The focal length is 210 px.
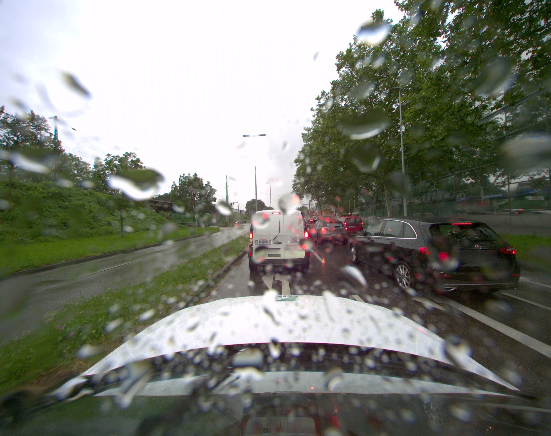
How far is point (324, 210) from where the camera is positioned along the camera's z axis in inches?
1714

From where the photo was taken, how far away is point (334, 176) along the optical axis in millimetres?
19019

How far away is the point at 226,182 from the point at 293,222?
50258 mm

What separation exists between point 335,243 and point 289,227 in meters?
6.54

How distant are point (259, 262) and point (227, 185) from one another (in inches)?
1971

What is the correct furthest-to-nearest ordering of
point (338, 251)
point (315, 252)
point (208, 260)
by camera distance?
point (338, 251) > point (208, 260) > point (315, 252)

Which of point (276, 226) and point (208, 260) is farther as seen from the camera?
point (208, 260)

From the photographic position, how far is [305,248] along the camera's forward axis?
18.4ft

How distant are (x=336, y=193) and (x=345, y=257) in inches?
755

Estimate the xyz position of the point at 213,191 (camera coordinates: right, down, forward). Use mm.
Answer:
(-10512, -4040, 33175)

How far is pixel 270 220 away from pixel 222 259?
8.34 feet

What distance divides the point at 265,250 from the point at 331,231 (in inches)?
263

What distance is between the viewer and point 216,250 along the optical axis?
9.10m

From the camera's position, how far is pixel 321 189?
38071 millimetres

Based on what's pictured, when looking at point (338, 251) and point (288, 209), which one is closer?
point (288, 209)

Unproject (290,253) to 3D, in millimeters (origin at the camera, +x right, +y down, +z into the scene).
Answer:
(293, 992, 5581)

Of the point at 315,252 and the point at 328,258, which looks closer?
the point at 315,252

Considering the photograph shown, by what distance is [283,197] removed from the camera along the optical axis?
18.8ft

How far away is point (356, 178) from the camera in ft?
75.0

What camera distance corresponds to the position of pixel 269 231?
221 inches

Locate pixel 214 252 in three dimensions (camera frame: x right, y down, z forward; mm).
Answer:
(-2674, 1458, 8474)

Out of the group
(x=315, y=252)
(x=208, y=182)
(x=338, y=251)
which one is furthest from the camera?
(x=208, y=182)

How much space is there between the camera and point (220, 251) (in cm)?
843
